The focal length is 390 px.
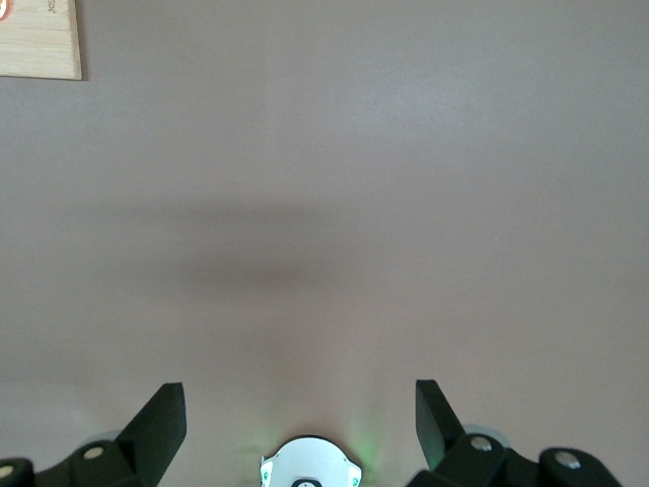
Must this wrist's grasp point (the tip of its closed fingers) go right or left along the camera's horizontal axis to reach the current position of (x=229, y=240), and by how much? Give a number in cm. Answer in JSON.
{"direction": "left", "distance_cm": 14.9}

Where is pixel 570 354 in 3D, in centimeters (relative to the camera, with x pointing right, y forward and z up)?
(41.7, 66.6, -18.7)

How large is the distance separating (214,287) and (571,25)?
66.7 cm

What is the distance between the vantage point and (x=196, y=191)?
0.626m

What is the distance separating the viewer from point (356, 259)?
0.642 metres

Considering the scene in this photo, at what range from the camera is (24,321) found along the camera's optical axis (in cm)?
69.6

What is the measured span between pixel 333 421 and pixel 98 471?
0.680 metres

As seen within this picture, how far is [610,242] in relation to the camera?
24.31 inches

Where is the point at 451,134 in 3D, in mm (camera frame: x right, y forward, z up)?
(188, 589, 167)

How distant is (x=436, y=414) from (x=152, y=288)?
642mm

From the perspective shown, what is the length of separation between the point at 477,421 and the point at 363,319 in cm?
28.8

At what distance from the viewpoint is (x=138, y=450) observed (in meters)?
0.115

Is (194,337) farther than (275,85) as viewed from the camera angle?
Yes

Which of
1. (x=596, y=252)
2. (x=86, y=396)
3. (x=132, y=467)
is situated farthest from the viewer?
(x=86, y=396)

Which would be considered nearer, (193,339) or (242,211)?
(242,211)

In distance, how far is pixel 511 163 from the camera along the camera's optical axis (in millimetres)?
595

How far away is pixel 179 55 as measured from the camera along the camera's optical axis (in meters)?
0.578

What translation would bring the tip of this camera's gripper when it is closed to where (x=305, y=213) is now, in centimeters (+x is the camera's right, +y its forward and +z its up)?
(-2.3, 46.4, 11.0)

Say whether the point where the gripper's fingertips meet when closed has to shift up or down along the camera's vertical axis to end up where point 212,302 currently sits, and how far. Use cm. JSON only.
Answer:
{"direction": "down", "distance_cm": 3.9}

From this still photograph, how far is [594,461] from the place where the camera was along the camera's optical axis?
0.095 metres

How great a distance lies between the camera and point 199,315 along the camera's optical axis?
26.69 inches

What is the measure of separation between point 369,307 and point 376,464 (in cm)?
31.9

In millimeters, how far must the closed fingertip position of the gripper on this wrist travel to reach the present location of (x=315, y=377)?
563

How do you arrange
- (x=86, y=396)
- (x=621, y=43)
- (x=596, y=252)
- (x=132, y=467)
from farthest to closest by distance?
(x=86, y=396)
(x=596, y=252)
(x=621, y=43)
(x=132, y=467)

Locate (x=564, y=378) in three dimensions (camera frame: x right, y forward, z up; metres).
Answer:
(0.413, 0.677, -0.233)

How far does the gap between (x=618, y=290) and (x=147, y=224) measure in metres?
0.779

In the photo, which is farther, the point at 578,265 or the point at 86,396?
the point at 86,396
